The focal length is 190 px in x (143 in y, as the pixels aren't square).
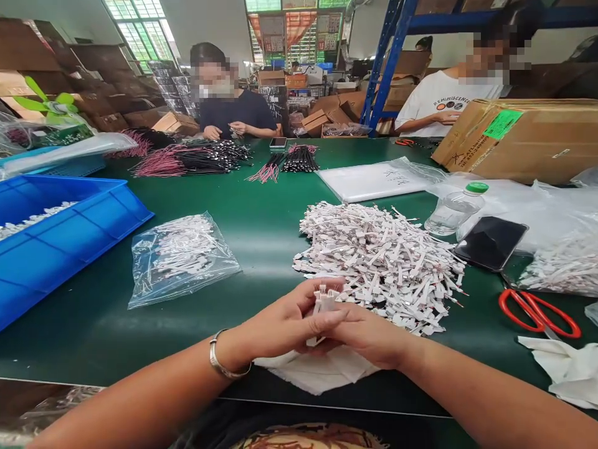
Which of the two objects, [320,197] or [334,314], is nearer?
[334,314]

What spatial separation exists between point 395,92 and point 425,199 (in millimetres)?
1721

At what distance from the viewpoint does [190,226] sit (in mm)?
460

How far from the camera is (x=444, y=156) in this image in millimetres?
719

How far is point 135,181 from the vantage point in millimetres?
696

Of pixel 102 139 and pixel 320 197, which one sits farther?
pixel 102 139

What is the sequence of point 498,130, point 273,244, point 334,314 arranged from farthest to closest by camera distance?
point 498,130, point 273,244, point 334,314

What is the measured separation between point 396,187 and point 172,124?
2.954m

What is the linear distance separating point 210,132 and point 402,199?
3.234 feet

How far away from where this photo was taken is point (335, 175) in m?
0.651

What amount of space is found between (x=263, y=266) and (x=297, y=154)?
0.597 m

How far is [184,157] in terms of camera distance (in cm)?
71.6

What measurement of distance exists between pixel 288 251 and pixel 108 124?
3.938 meters

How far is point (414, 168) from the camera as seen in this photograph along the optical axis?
0.694m

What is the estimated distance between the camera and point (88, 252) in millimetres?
395

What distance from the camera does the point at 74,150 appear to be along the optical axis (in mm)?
648

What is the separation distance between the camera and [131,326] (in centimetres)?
29.9

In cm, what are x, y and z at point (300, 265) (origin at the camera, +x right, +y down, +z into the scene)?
(0.3, 10.4, 37.4)

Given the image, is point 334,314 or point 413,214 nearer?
point 334,314

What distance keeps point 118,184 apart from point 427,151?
1155 millimetres

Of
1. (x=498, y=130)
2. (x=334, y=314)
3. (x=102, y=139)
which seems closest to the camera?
(x=334, y=314)

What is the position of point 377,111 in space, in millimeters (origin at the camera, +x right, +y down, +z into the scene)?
(734, -1400, 1803)

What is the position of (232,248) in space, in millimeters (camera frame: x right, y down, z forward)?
(-153, 74, 444)
